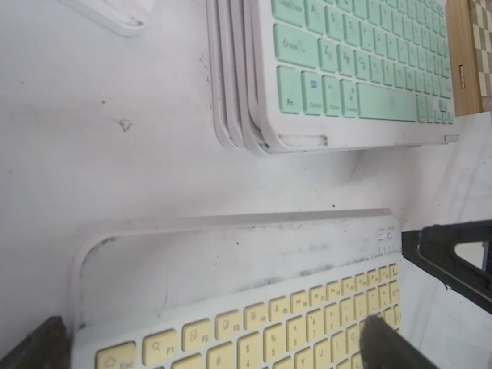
Prompt: Which is in closer range of the fingertips, the mint-green-keyed slim keyboard @ <345, 81> or the mint keyboard @ <360, 27>? Answer in a sentence.
Response: It would be the mint-green-keyed slim keyboard.

